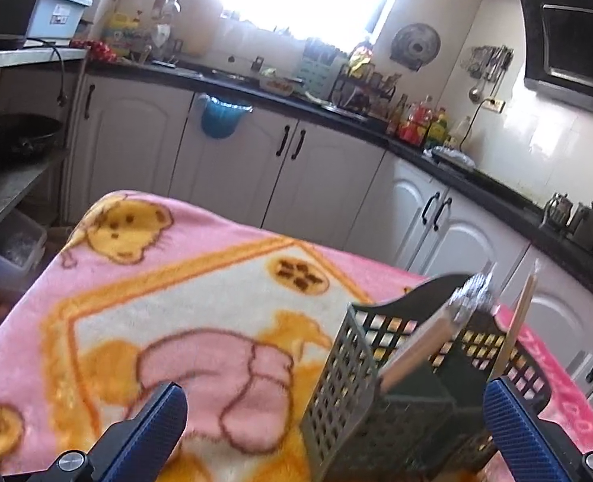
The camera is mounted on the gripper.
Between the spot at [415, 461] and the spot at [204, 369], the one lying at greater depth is the spot at [204, 369].
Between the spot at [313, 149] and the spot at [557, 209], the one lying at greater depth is the spot at [313, 149].
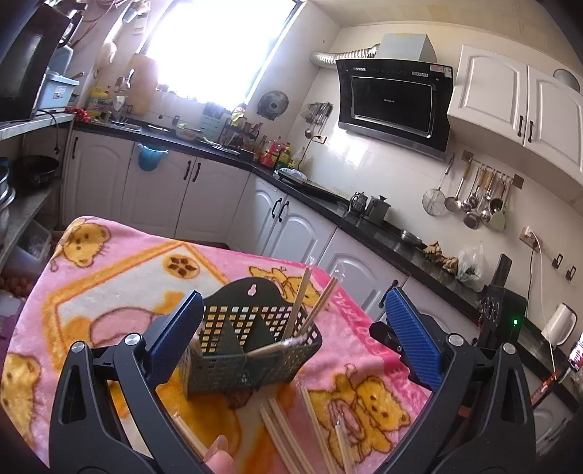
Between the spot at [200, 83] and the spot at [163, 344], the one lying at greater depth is the spot at [200, 83].
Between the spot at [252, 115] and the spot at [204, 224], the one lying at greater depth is the spot at [252, 115].
